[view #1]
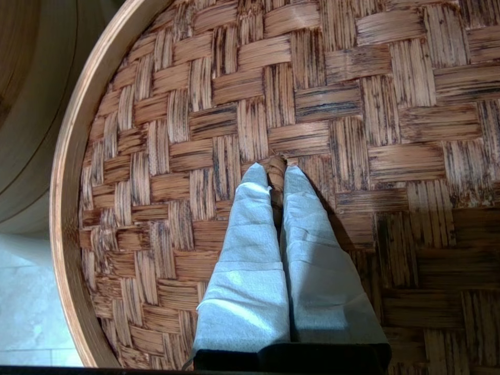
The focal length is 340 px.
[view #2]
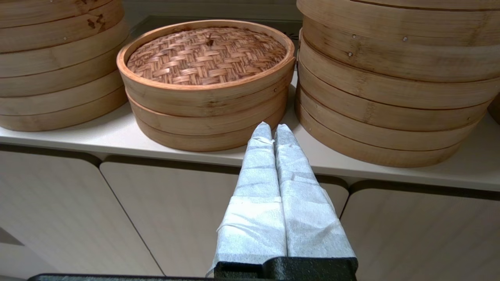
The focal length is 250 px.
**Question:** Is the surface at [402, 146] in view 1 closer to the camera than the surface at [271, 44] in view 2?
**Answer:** Yes.

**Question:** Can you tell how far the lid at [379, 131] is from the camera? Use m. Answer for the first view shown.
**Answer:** 0.116 meters.

